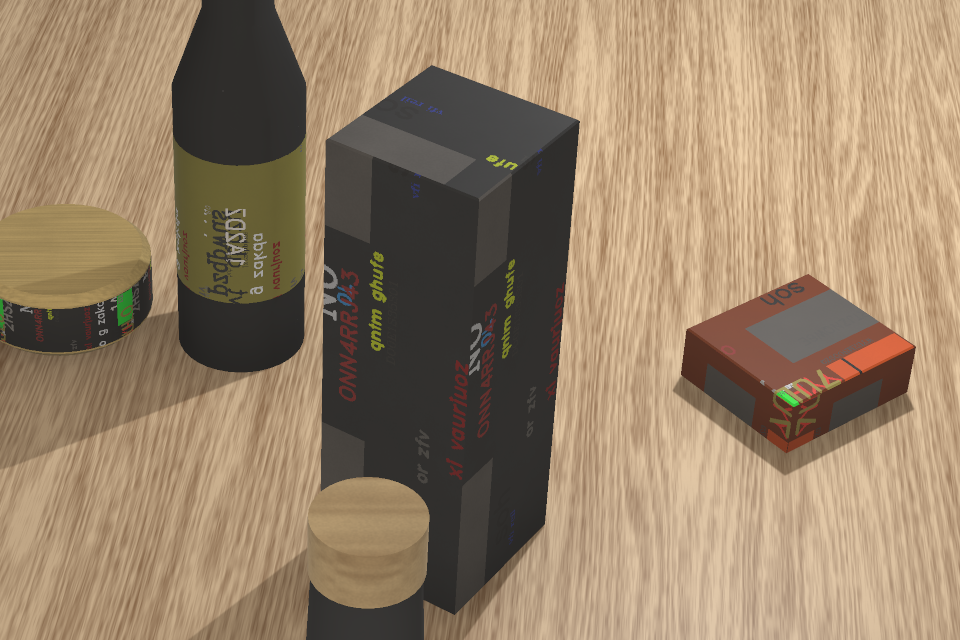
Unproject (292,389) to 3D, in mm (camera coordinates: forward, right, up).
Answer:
(1122, -87, -32)

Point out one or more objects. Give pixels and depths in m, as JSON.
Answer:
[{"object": "box", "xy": [448, 312], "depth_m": 0.918}]

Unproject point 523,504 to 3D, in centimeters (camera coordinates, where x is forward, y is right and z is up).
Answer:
(102.3, 1.9, -7.8)

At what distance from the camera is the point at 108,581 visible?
101.0cm

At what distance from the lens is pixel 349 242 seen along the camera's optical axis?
93.0 cm

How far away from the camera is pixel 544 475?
1.031 m

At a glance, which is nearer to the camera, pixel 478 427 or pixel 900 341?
pixel 478 427

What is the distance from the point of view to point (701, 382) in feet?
3.720

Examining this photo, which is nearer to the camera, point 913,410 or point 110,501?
point 110,501

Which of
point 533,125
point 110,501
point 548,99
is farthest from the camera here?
point 548,99

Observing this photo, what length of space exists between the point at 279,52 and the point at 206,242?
0.098m

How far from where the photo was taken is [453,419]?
3.103ft

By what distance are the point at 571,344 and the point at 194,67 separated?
0.775 feet

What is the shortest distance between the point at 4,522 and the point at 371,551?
1.605 ft

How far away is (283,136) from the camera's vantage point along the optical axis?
41.91 inches

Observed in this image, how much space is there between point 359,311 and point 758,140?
43.8 centimetres

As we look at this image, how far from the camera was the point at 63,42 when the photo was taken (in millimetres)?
1372

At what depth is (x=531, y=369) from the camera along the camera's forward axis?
3.210 ft
